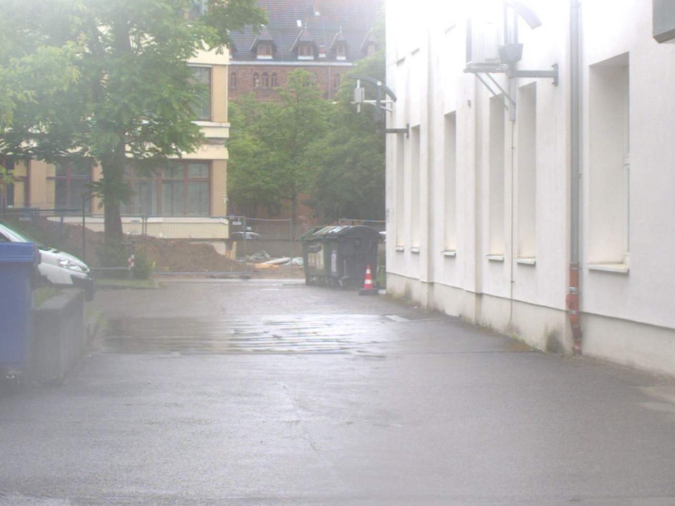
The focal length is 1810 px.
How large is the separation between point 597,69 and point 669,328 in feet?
13.5

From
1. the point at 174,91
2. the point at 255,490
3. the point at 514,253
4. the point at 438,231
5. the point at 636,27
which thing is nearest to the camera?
the point at 255,490

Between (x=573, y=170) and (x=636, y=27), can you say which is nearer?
(x=636, y=27)

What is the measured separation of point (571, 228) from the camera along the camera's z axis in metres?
21.8

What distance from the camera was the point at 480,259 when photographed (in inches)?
1085

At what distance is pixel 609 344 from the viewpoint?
2070 cm

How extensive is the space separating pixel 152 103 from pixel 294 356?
80.9 feet

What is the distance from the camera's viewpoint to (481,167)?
2738 centimetres

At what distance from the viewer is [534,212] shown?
23963 millimetres

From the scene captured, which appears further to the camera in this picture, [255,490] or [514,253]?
[514,253]

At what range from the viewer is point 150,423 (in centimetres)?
1402

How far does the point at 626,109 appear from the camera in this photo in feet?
67.7

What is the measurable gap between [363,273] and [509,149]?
14848mm

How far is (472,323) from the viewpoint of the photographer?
27.2 metres

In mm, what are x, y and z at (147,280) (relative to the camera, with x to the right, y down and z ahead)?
(-4310, 632, 40960)

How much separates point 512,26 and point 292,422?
10.7 metres

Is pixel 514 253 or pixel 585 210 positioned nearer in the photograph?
pixel 585 210

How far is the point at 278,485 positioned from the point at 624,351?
1034 cm

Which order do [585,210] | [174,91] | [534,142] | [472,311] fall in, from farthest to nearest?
[174,91]
[472,311]
[534,142]
[585,210]

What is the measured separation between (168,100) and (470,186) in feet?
56.3

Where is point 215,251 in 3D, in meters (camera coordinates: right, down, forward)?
(-4.60, -0.03, 67.86)

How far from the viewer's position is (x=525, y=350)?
22601 mm

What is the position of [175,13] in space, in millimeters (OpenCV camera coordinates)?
(-4062, -5987, 45202)
